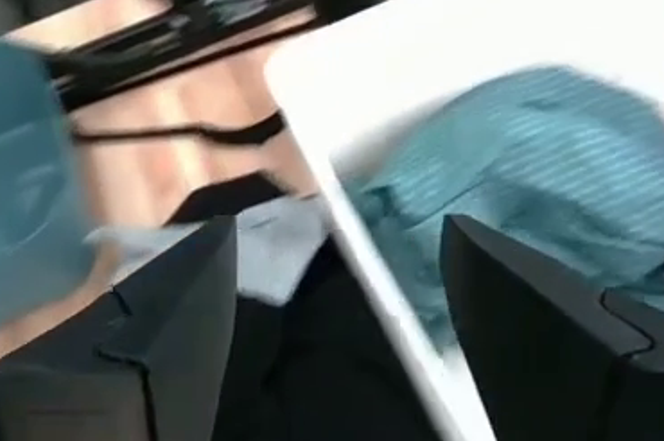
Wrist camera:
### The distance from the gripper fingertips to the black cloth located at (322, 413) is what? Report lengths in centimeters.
Approximately 33.2 centimeters

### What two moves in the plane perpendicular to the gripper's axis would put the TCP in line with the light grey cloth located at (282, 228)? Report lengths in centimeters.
Left: 2.4 centimeters, then down: 17.9 centimeters

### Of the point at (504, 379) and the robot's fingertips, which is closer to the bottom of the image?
The point at (504, 379)

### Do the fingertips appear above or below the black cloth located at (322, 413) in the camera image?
Above

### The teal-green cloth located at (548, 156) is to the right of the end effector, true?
Yes

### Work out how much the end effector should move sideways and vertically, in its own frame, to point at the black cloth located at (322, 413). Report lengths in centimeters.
Right: 0.5 centimeters, then down: 25.4 centimeters

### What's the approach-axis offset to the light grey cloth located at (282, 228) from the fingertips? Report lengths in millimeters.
Approximately 338 millimeters

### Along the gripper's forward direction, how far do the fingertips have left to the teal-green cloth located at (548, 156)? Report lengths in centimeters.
Approximately 29.9 centimeters

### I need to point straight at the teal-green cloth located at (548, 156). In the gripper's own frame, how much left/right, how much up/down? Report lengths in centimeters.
Right: 17.1 centimeters, then down: 9.9 centimeters

